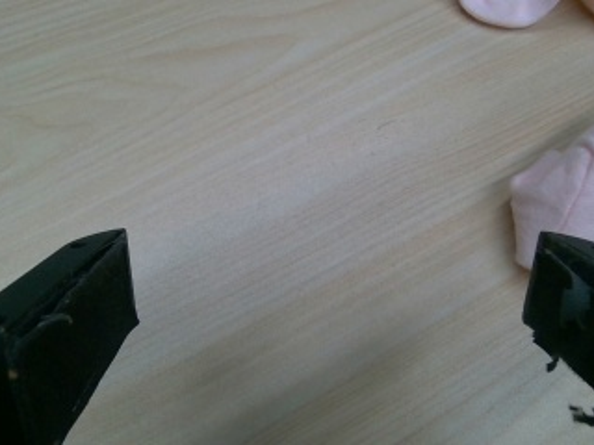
What's the depth of point (30, 227) in this frame?
=> 14.0 cm
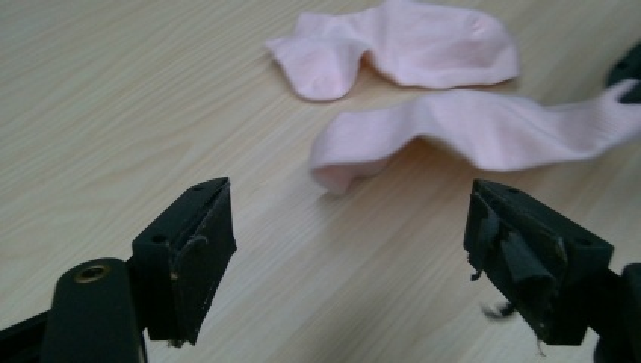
What's the depth of point (126, 168) in this frame?
=> 20.5 cm
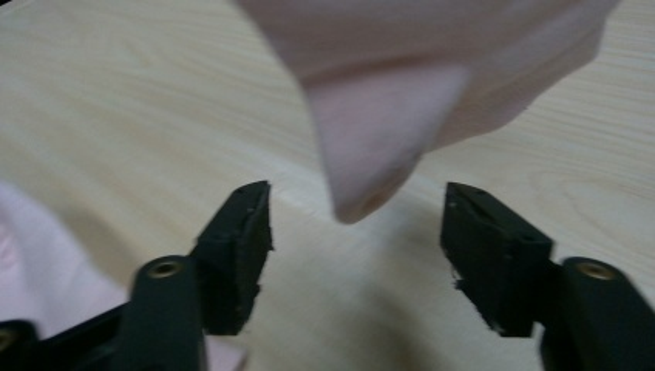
What's the depth of point (277, 108) in this frame?
=> 21.5 cm
